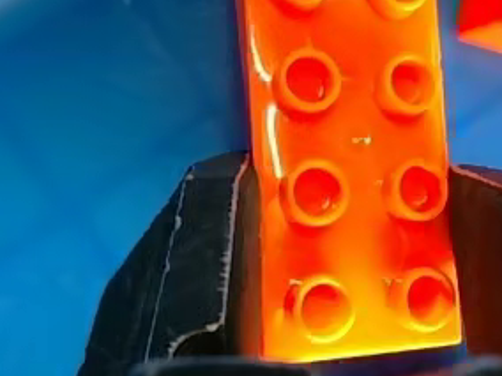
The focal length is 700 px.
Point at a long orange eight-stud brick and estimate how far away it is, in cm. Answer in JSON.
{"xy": [352, 191], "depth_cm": 11.1}
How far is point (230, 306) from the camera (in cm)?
6.9
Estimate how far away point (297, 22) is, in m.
0.111
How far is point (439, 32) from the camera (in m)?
0.116
